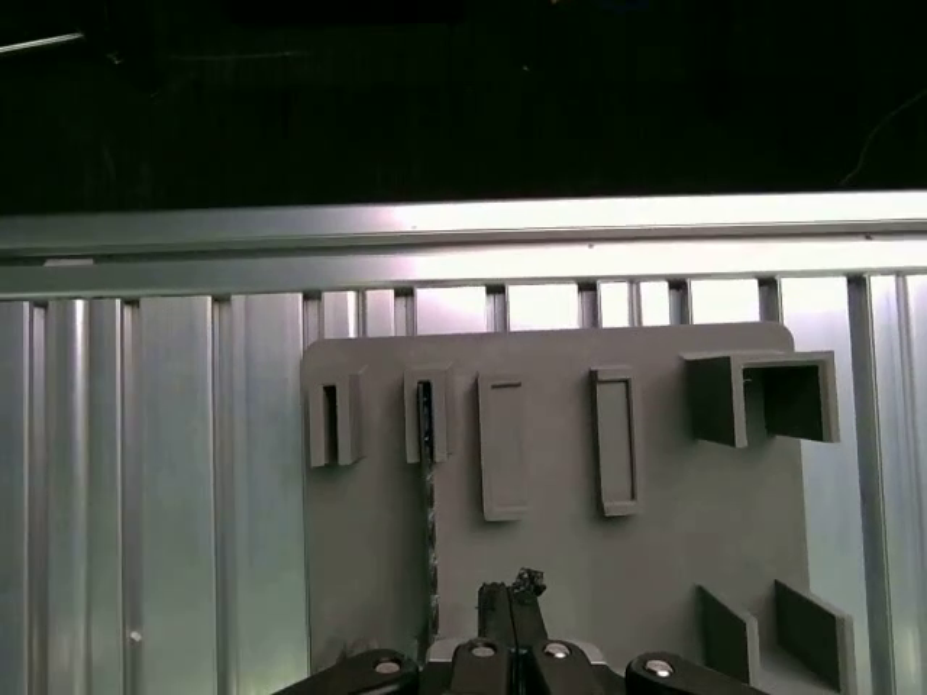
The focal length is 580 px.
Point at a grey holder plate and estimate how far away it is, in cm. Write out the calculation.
Pixel: (616, 462)
Edges: (307, 523), (802, 508)
Apparent span = √((802 - 307)² + (523 - 508)²) = 495 px
True span ≈ 20.7 cm
Depth = focal length · true span / apparent span = 580 · 20.7 / 495 = 24.3 cm
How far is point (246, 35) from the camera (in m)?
0.977
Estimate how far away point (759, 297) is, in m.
0.251
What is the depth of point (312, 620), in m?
0.238
